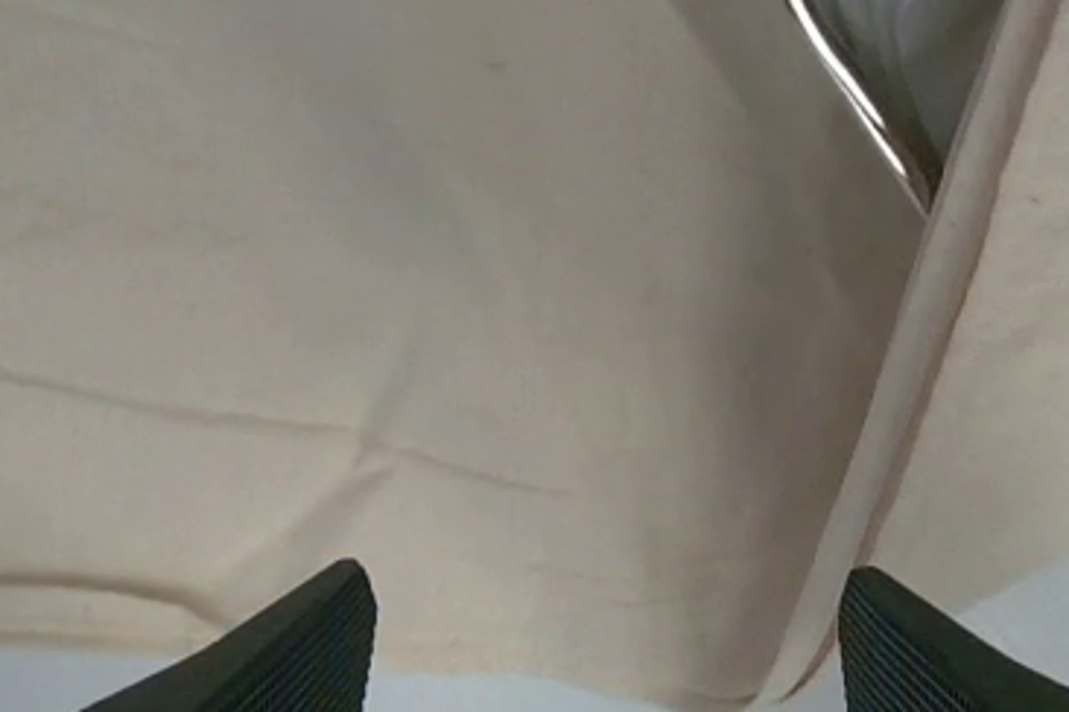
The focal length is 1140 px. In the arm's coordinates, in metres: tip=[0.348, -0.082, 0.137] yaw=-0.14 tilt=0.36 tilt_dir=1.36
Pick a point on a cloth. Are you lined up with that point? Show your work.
Cloth: at (232, 161)
Where the gripper would land: (593, 265)
Gap right in the image: about -0.077 m
Gap up in the image: about 0.024 m
Image right, in the arm's axes = (cos(yaw), sin(yaw)) = (cos(-0.14), sin(-0.14)) = (0.990, -0.140)
Image up, in the arm's axes = (-sin(yaw), cos(yaw)) = (0.140, 0.990)
Move = gap right * image right + gap up * image up = -0.077 * (0.990, -0.140) + 0.024 * (0.140, 0.990) = (-0.073, 0.035) m
Target = tip + move = (0.348, -0.082) + (-0.073, 0.035) = (0.275, -0.047) m
Length of the move = sqrt((-0.073)^2 + 0.035^2) = 0.081 m
Lined up (within 0.02 m)? 0.081 >= 0.02, so no
